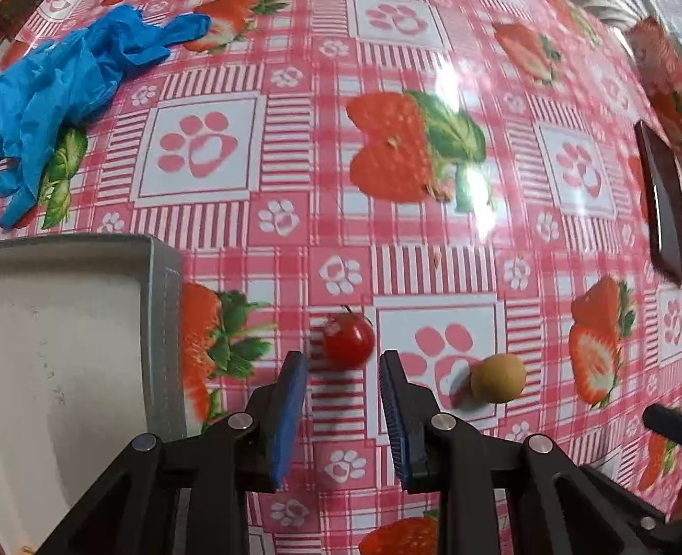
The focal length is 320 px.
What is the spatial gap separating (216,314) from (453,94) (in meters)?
0.19

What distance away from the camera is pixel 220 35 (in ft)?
0.56

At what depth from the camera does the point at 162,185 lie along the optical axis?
151mm

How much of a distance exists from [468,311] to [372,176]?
0.281 feet

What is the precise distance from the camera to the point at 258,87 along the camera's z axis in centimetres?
16.6

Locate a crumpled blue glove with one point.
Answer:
(62, 92)

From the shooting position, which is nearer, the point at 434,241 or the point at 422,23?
the point at 434,241

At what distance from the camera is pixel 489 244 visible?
0.531 ft

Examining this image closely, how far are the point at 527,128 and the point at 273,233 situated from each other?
182 mm

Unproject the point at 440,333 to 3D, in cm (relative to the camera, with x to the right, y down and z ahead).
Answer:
(4.9, 2.8, 15.2)

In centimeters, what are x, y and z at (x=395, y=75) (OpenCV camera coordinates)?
(3.5, -12.9, 17.5)

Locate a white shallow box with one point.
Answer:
(46, 338)

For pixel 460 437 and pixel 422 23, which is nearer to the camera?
pixel 460 437

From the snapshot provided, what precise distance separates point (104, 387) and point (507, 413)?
0.709ft

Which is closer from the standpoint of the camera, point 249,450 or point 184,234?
point 249,450

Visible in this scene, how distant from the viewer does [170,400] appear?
119 mm

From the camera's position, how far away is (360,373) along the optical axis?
14.6 cm

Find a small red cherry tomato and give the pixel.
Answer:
(348, 346)

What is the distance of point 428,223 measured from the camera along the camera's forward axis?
16.1cm

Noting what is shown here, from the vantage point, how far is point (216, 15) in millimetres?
174

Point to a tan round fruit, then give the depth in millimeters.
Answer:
(498, 379), 132 millimeters
